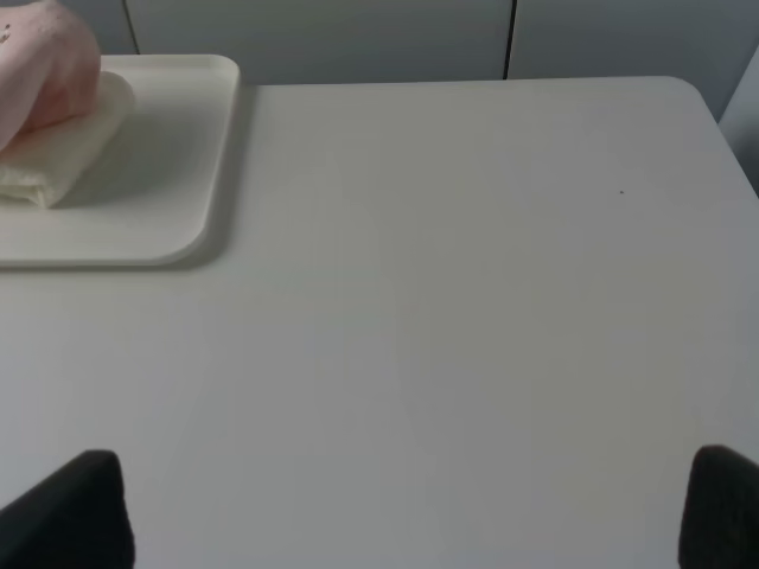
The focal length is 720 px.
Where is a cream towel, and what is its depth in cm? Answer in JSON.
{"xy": [59, 155], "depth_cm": 51.8}
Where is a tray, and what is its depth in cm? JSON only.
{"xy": [167, 191], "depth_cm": 54.3}
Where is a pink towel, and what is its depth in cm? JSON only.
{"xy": [48, 65], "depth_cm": 47.9}
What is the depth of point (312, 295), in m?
0.47
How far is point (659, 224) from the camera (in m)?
0.52
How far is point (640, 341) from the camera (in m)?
0.46
